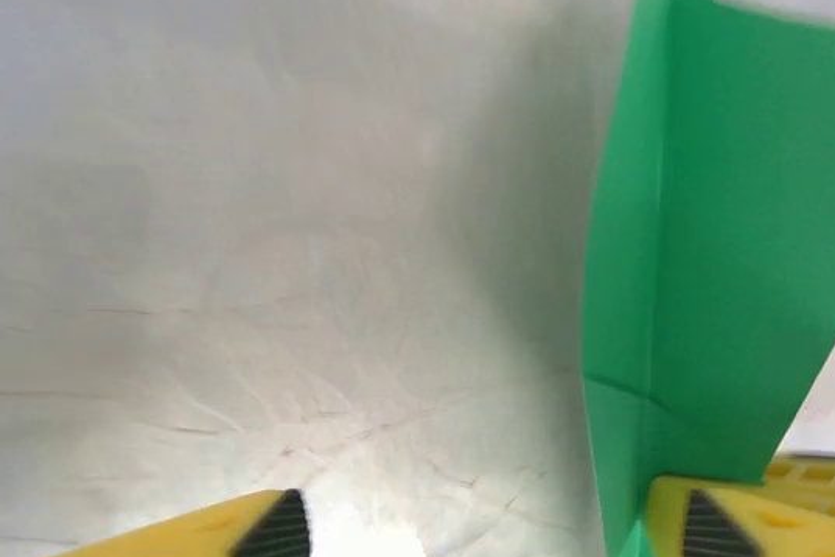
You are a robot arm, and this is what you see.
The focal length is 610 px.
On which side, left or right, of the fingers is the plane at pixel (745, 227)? right
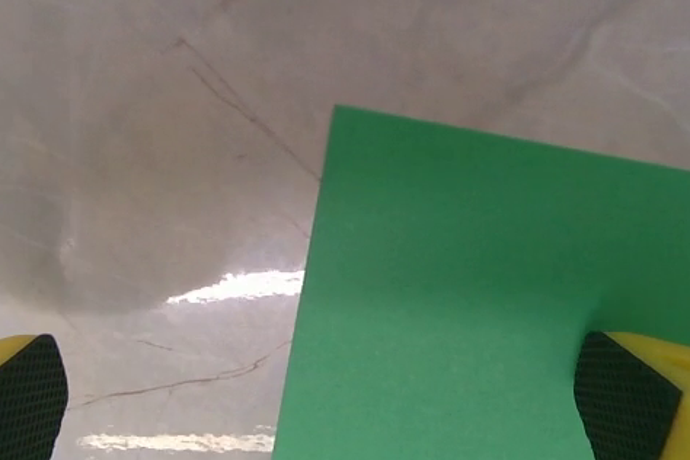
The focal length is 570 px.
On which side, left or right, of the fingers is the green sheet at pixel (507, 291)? right
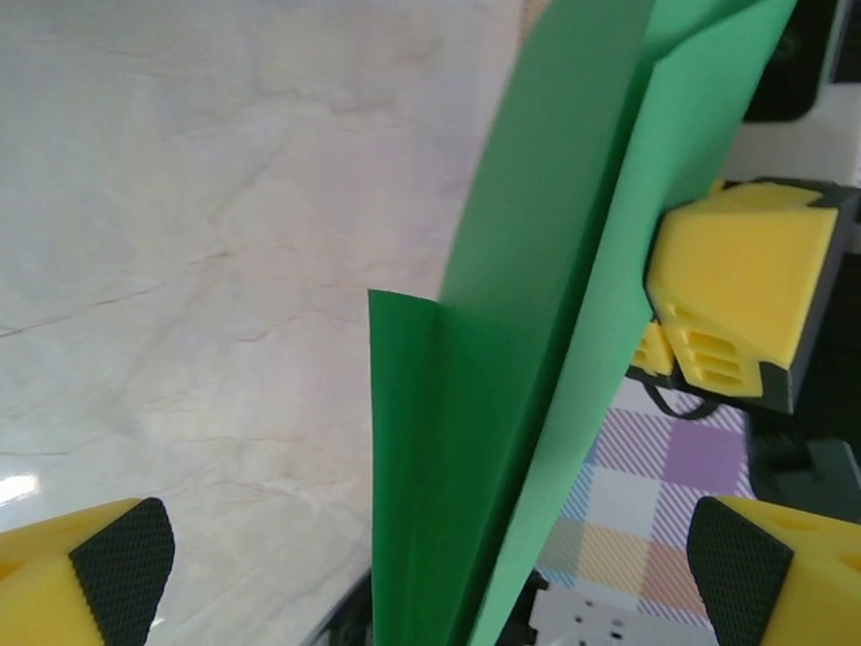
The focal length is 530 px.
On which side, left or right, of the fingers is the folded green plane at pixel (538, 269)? right
